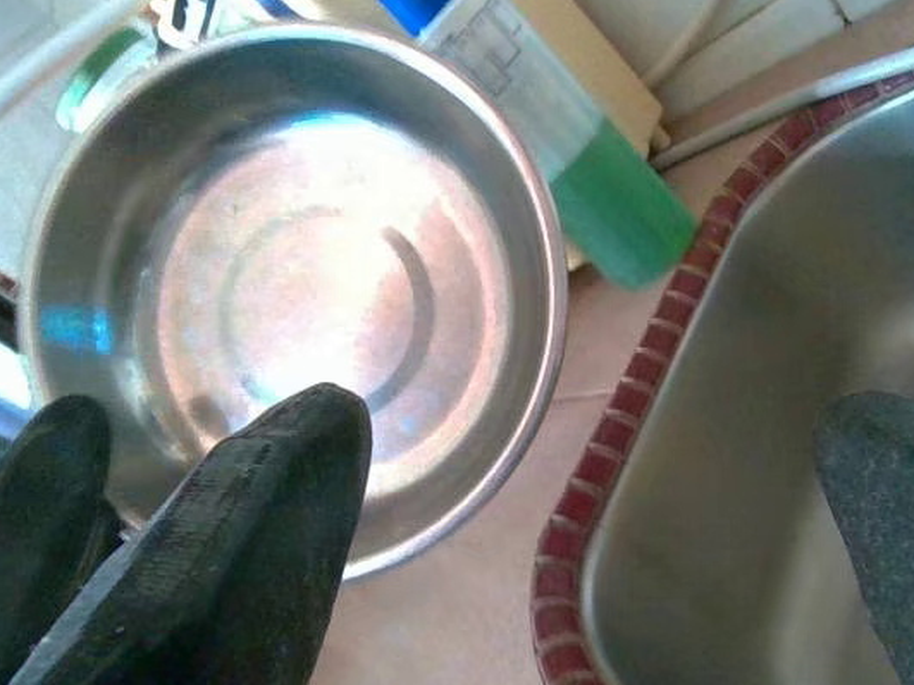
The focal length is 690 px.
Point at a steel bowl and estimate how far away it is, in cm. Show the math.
Location: (305, 209)
Opposite edges: (37, 227), (560, 352)
Span in pixels = √((560 − 37)² + (352 − 227)²) = 538 px
Physical span ≈ 16.1 cm
Depth = focal length × physical span ÷ span in pixels = 690 × 16.1 ÷ 538 = 20.6 cm
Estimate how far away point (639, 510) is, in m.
0.313
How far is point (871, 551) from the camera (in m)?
0.086
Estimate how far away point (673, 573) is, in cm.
31.7
